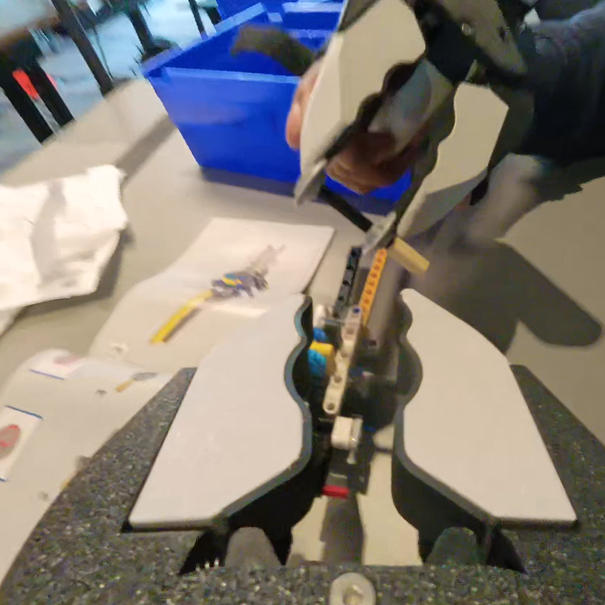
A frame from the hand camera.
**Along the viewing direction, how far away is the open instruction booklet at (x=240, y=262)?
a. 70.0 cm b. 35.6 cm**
b.

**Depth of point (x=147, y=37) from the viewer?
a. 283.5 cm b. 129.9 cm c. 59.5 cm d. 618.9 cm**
a.

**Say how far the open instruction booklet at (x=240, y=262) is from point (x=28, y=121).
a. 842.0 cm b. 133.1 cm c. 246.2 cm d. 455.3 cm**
c.

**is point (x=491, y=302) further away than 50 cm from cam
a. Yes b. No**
b.

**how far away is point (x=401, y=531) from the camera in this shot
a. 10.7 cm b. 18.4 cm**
b.

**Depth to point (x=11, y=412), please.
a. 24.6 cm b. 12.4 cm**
a.

